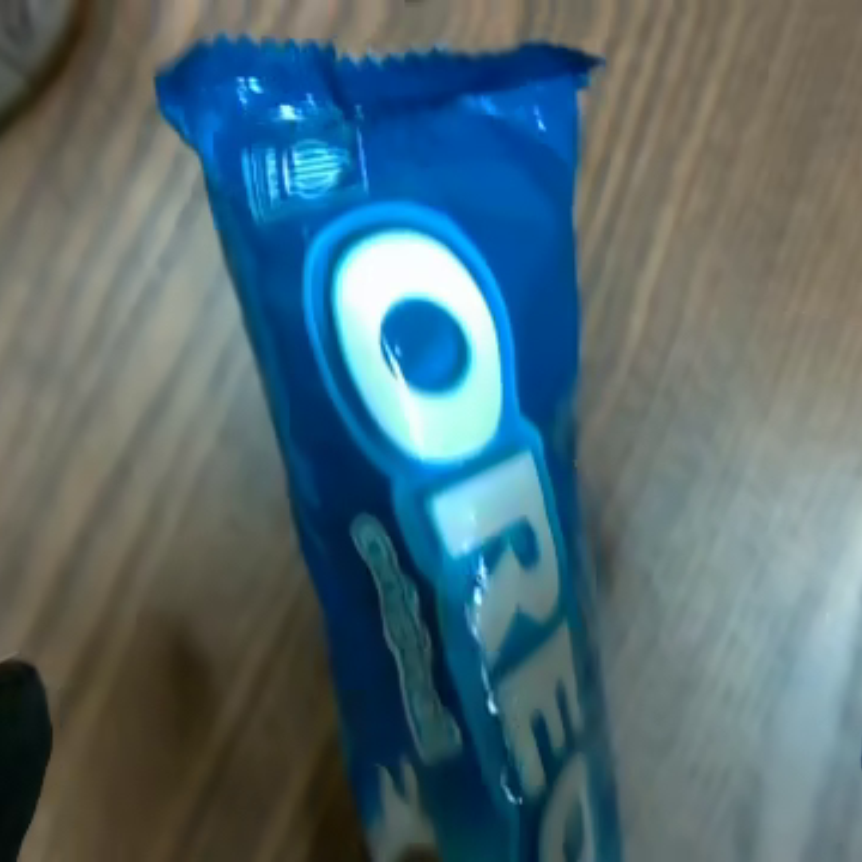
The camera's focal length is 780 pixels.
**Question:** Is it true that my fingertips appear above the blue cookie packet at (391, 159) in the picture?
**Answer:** no

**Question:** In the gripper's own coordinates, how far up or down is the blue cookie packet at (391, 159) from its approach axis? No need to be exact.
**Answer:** up: 6 cm

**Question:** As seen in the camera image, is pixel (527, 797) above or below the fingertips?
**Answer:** below

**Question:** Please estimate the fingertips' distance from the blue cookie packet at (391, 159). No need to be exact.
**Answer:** approx. 7 cm

